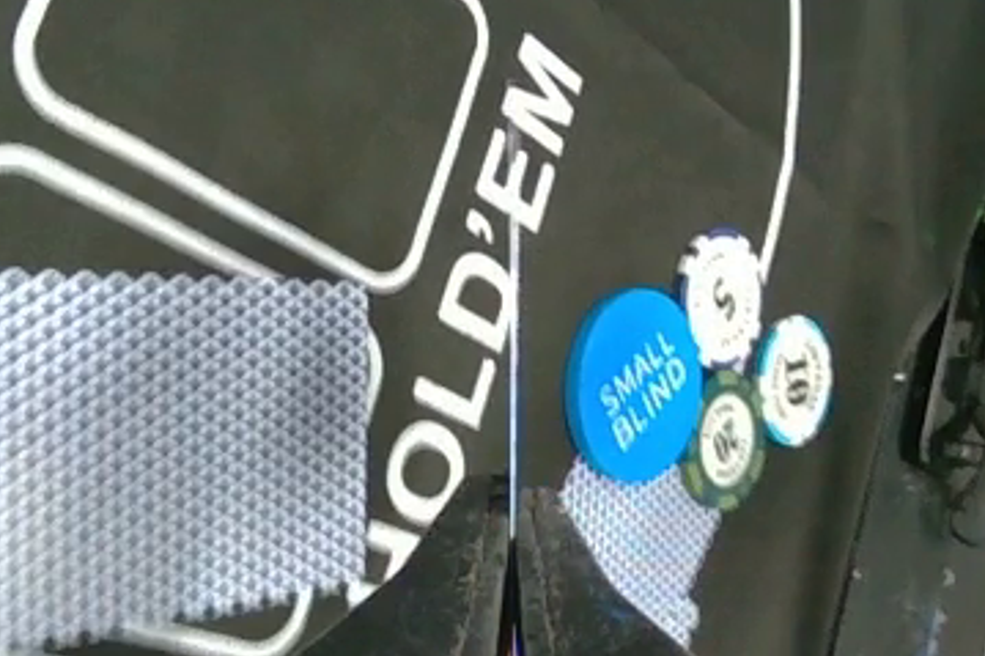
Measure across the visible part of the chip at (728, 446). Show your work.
True size ~ 3.8 cm
Edges: (708, 507), (749, 384)
Size in the image = sqrt((749 - 708)**2 + (507 - 384)**2) = 130 px
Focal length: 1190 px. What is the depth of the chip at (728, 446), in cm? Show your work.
Depth = focal length * true size / size in the image = 1190 * 3.8 / 130 = 34.8 cm
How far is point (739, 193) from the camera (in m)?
0.34
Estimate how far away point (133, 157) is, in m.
0.21
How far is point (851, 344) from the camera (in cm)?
39.3
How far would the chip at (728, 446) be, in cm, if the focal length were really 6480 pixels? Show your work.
Depth = focal length * true size / size in the image = 6480 * 3.8 / 130 = 189.4 cm
